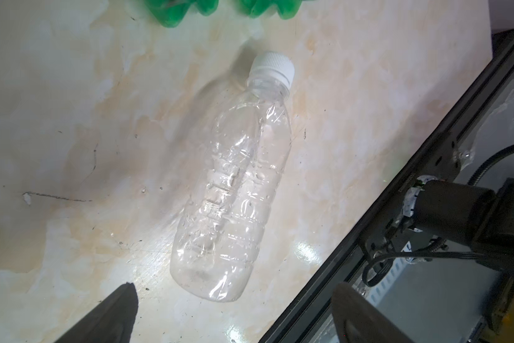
Is the bottle at (229, 247) less than 0.022 meters from the gripper's fingertips? Write 1 for yes and 0 for no.
0

